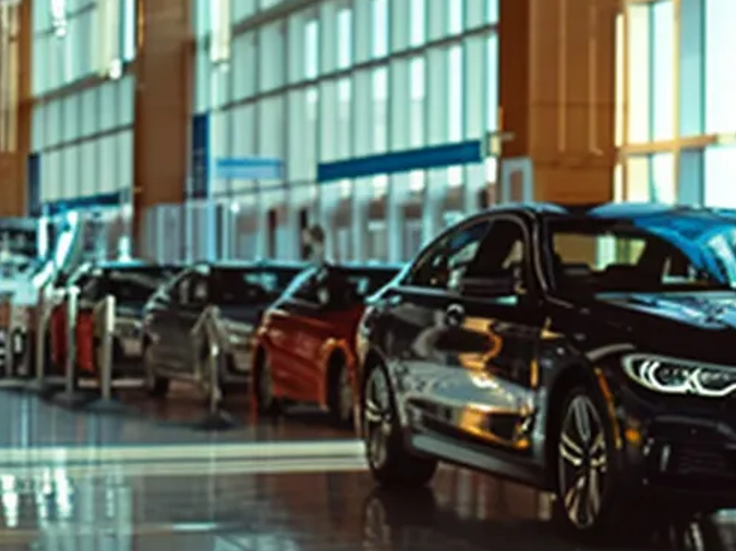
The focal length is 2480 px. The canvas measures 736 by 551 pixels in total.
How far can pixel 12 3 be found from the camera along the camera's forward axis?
161 ft

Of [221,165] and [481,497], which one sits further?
[221,165]

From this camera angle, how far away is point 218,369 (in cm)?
1955

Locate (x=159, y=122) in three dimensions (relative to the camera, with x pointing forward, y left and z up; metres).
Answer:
(38.13, 3.12, 2.32)

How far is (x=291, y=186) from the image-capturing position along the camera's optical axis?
34.5 m

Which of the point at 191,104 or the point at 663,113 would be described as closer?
the point at 663,113

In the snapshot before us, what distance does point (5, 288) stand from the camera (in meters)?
28.7

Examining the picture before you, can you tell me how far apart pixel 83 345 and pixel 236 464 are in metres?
10.7

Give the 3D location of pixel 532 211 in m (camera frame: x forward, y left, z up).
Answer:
(10.97, -0.73, 0.28)

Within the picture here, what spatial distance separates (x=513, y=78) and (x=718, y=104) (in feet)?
9.12

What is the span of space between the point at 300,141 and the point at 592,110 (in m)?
11.2

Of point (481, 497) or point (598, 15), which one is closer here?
point (481, 497)

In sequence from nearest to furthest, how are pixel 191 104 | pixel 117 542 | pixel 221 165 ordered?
pixel 117 542, pixel 221 165, pixel 191 104

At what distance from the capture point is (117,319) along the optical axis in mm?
23305

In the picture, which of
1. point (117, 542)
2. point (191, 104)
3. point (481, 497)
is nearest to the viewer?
point (117, 542)

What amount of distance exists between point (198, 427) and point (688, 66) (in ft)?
20.7

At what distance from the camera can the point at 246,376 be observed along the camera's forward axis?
20.0 meters

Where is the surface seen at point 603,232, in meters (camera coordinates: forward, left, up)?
(10.77, -1.02, 0.19)

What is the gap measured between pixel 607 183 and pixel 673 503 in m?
14.0

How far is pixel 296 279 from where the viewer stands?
1963 cm

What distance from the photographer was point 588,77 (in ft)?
75.6

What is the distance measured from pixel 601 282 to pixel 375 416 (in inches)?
90.4

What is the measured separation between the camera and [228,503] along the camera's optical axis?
455 inches
